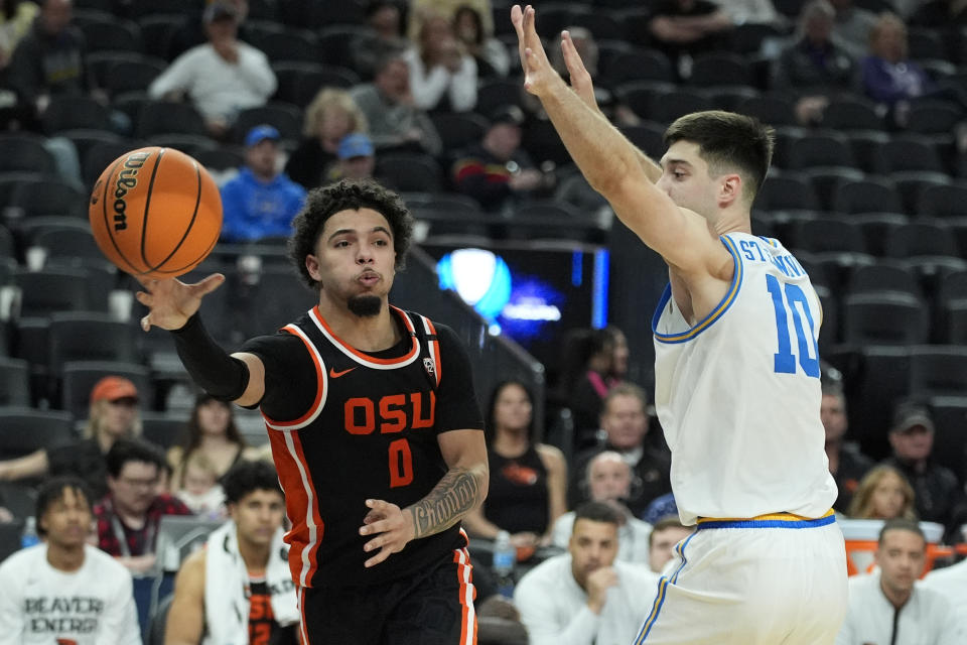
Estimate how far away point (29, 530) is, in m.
14.860
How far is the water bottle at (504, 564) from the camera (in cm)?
1445.3
